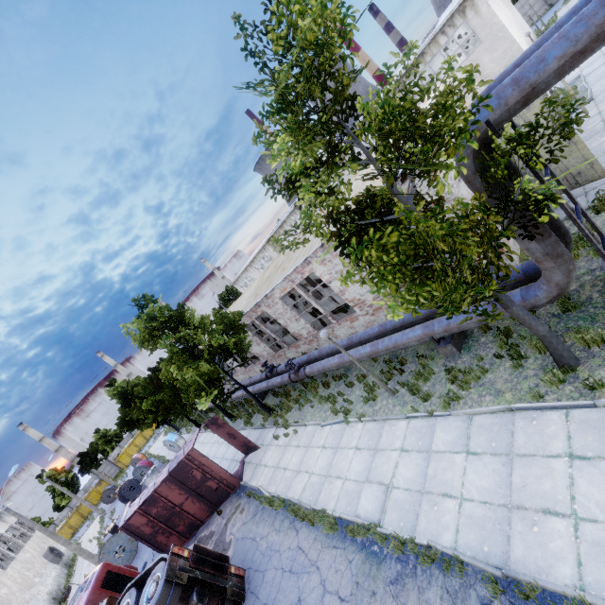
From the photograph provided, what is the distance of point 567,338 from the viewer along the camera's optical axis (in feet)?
22.7

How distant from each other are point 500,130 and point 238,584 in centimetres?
1346

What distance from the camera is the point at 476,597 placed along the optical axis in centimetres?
515

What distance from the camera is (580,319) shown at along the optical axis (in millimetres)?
7109

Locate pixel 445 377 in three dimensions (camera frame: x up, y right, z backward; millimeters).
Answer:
(-2288, 4361, -9211)

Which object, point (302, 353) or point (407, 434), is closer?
point (407, 434)

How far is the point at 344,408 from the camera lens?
11.8 meters

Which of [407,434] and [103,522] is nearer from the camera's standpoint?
[407,434]

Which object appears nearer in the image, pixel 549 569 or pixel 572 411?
pixel 549 569

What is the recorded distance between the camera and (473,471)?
6.65 metres

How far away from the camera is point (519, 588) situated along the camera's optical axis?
482 cm

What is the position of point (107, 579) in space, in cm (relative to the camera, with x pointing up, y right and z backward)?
(-1201, -845, -1309)

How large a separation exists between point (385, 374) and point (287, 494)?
18.9ft

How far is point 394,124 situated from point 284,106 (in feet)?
6.48

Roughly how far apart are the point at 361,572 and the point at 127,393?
38.2 meters

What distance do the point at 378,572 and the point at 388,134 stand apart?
883cm

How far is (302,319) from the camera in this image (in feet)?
59.4

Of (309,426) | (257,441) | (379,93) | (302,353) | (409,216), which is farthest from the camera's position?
(302,353)

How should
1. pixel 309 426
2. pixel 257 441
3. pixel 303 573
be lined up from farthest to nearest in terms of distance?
1. pixel 257 441
2. pixel 309 426
3. pixel 303 573

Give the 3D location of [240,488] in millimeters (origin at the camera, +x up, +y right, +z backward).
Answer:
(-9086, -3029, -14797)

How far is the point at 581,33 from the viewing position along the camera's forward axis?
416 cm

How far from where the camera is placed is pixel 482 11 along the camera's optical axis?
21.5m

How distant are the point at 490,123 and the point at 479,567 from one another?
305 inches
